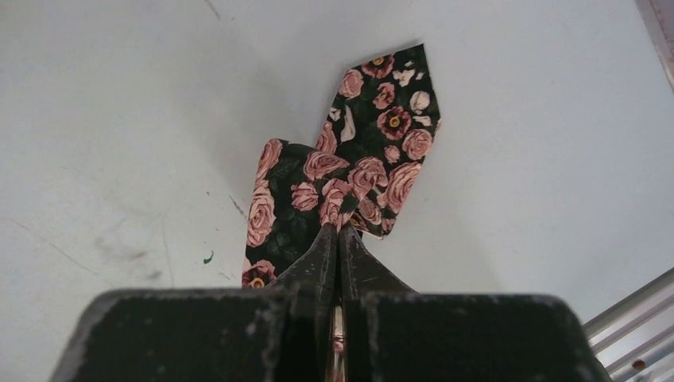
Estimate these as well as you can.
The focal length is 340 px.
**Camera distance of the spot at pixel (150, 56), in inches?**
8.9 in.

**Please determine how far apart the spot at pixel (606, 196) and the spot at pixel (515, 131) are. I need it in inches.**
4.0 in.

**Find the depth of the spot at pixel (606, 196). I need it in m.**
0.277 m.

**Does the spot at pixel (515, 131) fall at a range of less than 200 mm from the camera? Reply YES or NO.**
NO.

